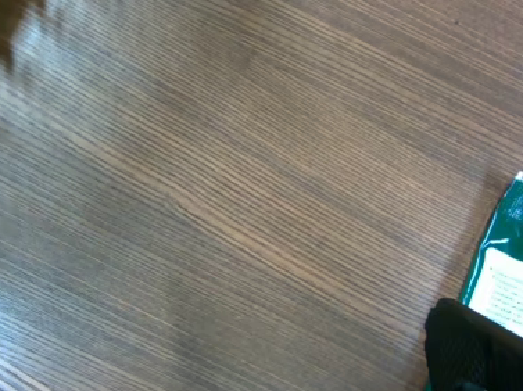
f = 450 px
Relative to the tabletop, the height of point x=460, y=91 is 0 centimetres.
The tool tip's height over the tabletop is 16 centimetres.
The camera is 25 centimetres above the tabletop.
